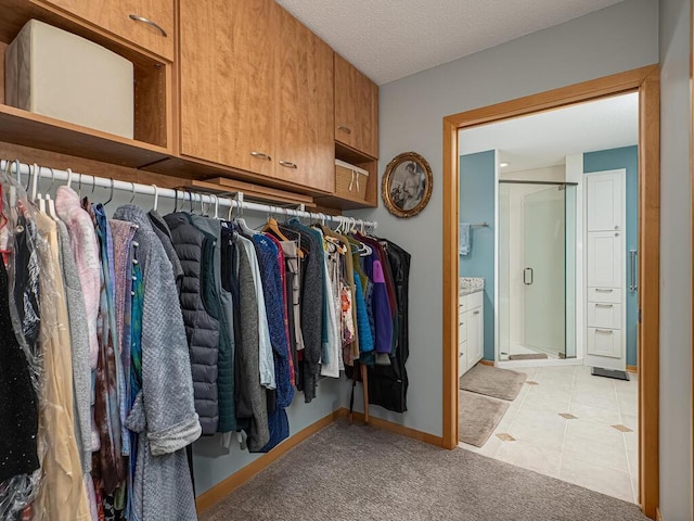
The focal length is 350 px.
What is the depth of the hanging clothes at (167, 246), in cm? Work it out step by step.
Opposite edges: (149, 211), (181, 289)
Real size ≈ 29.8 cm
Size in pixels = sqrt((181 - 149)^2 + (289 - 211)^2) = 84 px
Distance from the camera = focal length * real size / size in pixels = 350 * 29.8 / 84 = 124.2 cm
